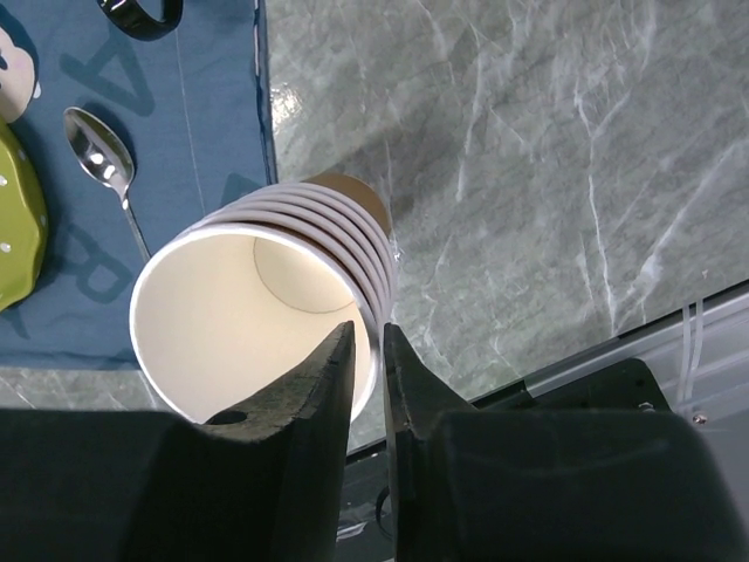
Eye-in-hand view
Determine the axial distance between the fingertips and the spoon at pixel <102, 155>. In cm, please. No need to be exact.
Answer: roughly 15 centimetres
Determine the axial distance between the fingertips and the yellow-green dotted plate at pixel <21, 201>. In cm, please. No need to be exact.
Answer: roughly 15 centimetres
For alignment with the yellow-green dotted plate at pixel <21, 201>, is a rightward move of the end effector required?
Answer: nope
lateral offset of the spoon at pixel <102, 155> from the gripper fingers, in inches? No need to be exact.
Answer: left 7 inches
